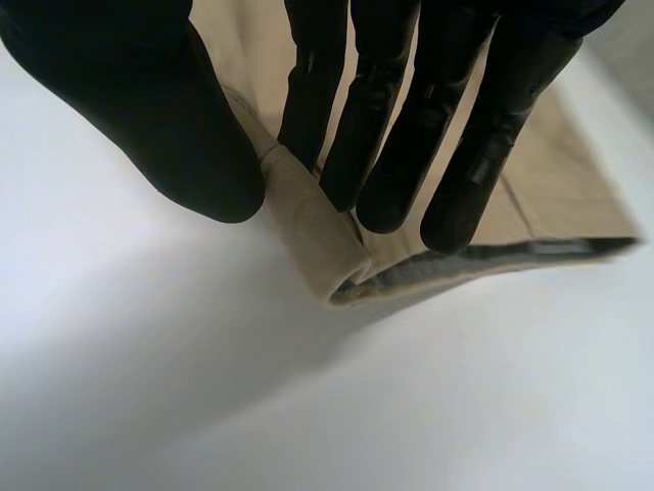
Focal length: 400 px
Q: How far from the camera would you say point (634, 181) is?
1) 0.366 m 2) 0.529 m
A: 2
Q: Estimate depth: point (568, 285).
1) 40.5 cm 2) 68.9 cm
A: 1
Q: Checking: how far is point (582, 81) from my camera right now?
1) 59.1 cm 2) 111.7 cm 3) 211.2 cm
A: 1
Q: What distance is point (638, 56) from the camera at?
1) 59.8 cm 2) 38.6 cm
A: 1
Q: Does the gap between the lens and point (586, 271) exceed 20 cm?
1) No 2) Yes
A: 2
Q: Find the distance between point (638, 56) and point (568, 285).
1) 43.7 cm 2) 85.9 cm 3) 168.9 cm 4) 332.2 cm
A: 1
